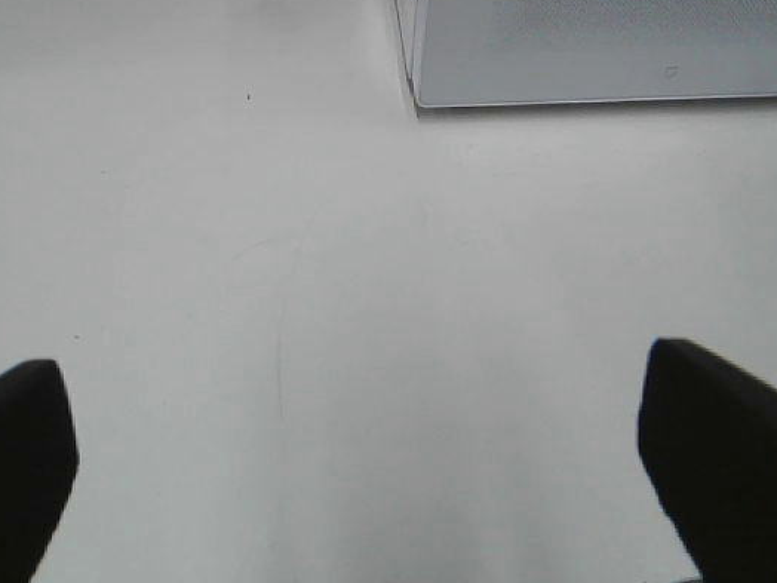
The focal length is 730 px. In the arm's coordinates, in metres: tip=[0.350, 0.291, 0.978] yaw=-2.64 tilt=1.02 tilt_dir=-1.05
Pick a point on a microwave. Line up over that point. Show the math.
Microwave: pixel (504, 22)
Where the gripper would land: below the image
Gap right in the image: about 0.096 m
Gap up in the image: about 0.374 m
Image right, in the arm's axes = (cos(yaw), sin(yaw)) = (cos(-2.64), sin(-2.64)) = (-0.877, -0.481)
Image up, in the arm's axes = (-sin(yaw), cos(yaw)) = (0.481, -0.877)
Move = gap right * image right + gap up * image up = 0.096 * (-0.877, -0.481) + 0.374 * (0.481, -0.877) = (0.096, -0.374) m
New position = tip + move = (0.350, 0.291) + (0.096, -0.374) = (0.446, -0.083) m
Length of the move = sqrt(0.096^2 + (-0.374)^2) = 0.386 m
Lined up before the move (within 0.02 m)? 0.386 >= 0.02, so no
